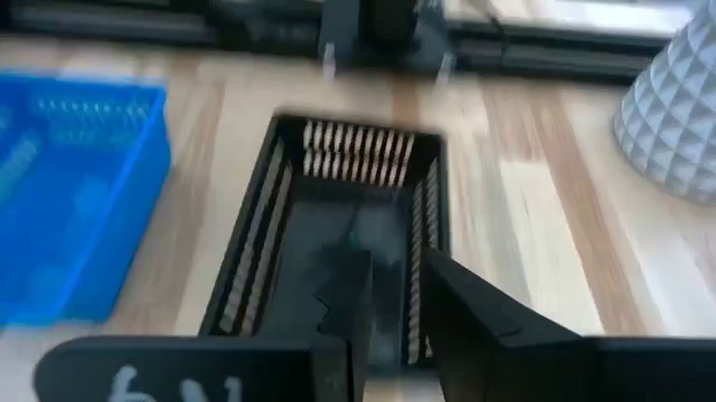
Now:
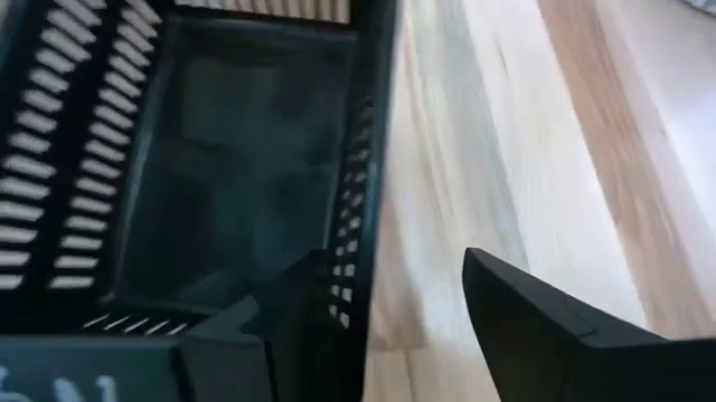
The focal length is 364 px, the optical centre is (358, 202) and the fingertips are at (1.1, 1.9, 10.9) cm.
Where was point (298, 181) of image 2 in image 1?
[381, 272]
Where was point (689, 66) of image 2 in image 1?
[657, 229]
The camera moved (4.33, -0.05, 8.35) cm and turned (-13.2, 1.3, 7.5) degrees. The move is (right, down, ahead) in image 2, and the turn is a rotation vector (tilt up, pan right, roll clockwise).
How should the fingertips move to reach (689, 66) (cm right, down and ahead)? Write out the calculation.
Match in image 1: (657, 229)
Lens distortion: small
Without the rotation = (657, 229) rotated by (13.2, -1.3, -7.5) degrees = (645, 106)
Parallax in x = 645 - 689 = -44 px
Pixels from centre = 645 - 358 = 287 px
Depth = (focal length * move right - pixels from centre * move ahead) / parallax = (364 * 4.33 - 287 * 8.35) / (-44) = (1576.12 - 2396.45) / (-44) = -820.33 / (-44) = 18.6 cm
Right of the camera: about 17.1 cm
Down from the camera: about -7.1 cm
Offset = (right, down, depth) - fingertips = (17.1, -7.1, 18.6) - (1.1, 1.9, 10.9) = (16.0, -9.0, 7.7) cm
Between the fingers? no
